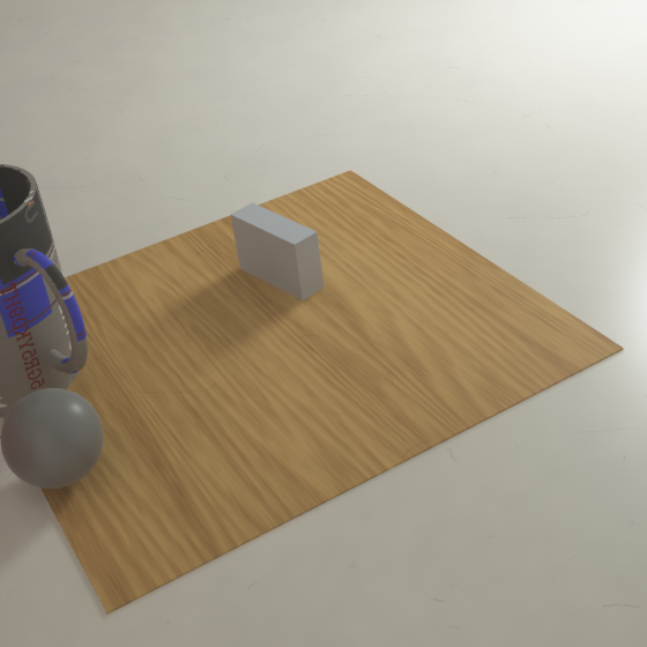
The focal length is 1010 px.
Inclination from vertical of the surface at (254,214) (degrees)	90
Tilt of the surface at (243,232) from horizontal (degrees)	90
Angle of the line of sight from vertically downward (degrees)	55
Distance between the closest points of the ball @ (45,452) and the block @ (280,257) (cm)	18.1
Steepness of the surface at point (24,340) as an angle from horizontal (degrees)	87
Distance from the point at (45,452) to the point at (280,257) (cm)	23.0
